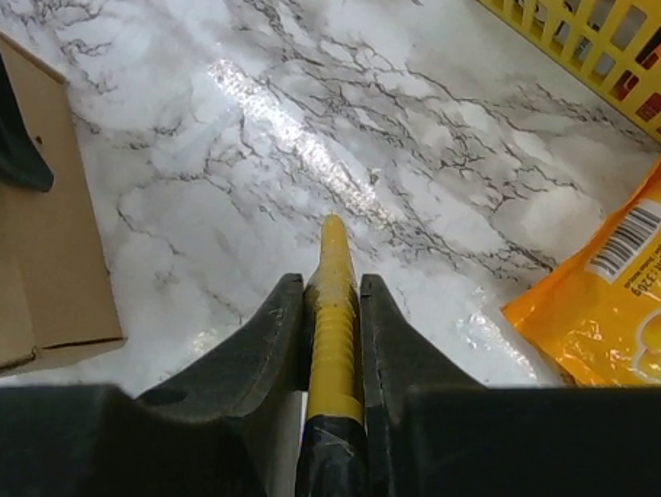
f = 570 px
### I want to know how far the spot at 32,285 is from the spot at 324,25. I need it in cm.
23 centimeters

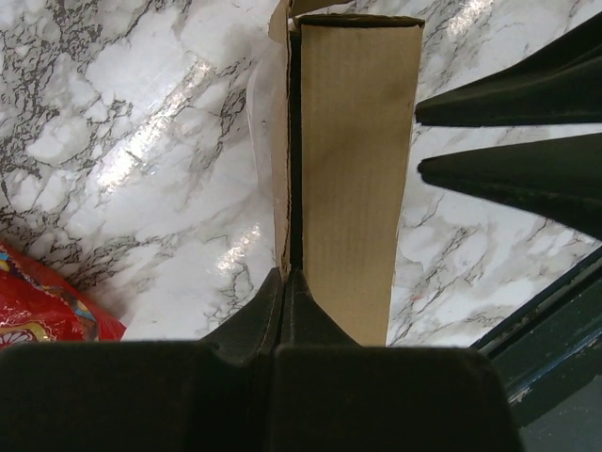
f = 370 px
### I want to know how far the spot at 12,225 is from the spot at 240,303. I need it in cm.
16 centimeters

